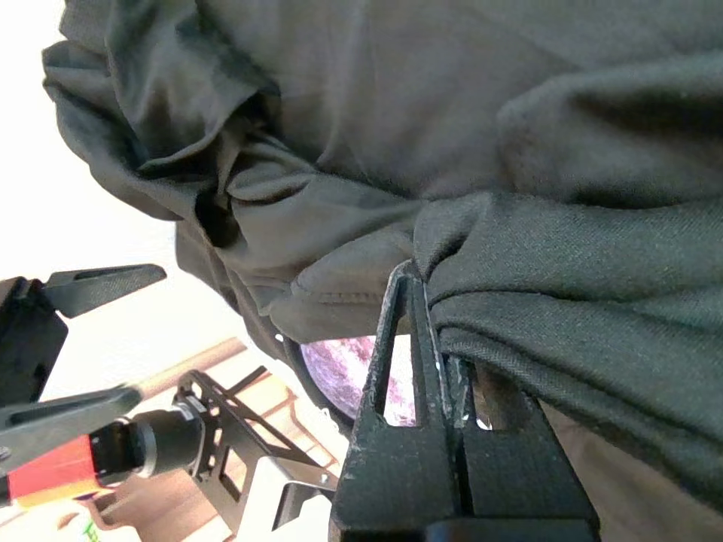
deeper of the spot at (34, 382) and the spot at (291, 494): The spot at (291, 494).
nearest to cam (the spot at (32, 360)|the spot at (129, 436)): The spot at (32, 360).
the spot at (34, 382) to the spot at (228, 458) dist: 0.386 m.
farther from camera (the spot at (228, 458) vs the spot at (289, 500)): The spot at (228, 458).
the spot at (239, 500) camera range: 0.613 m.
